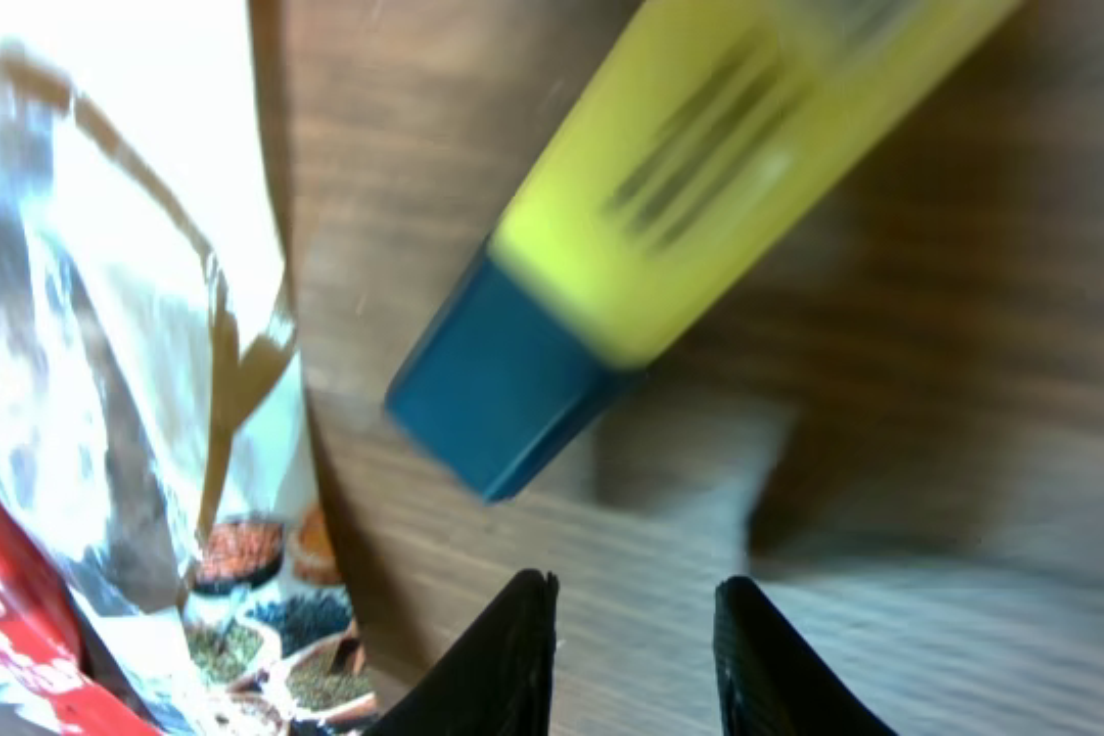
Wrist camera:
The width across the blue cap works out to 0.9 inches.
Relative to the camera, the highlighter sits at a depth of 2.3 inches.
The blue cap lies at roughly 3.2 inches from the camera.
